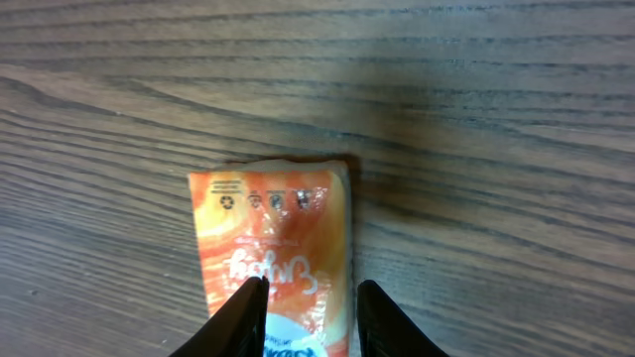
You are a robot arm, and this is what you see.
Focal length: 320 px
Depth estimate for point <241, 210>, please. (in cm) ~10.7 centimeters
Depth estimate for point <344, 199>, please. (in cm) ~10.7 centimeters
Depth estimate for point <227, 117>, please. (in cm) ~12.7 centimeters
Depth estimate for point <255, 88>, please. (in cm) ~12.2 centimeters
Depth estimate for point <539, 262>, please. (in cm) ~11.1 centimeters
